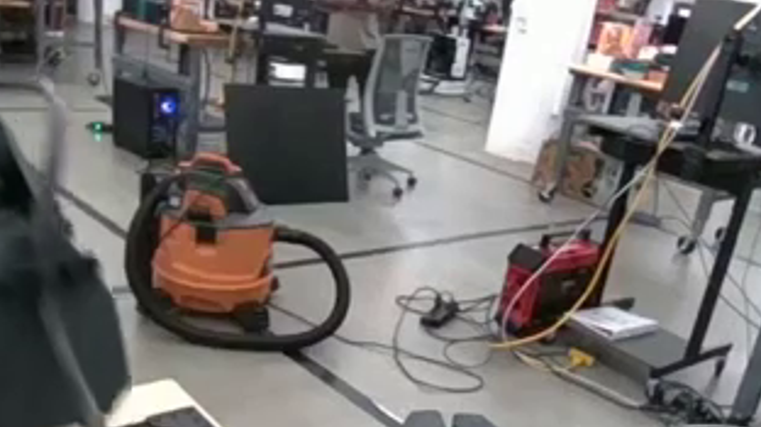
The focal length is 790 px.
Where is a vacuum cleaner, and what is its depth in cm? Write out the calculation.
Pixel: (206, 233)
Opposite edges: (142, 198), (310, 343)
Span in pixels = √((310 - 142)² + (343 - 198)²) = 222 px
True span ≈ 99.9 cm
Distance from the camera = focal length × true span / span in pixels = 790 × 99.9 / 222 = 355.5 cm
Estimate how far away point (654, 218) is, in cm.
567.3
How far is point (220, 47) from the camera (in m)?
5.627
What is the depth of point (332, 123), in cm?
493.7
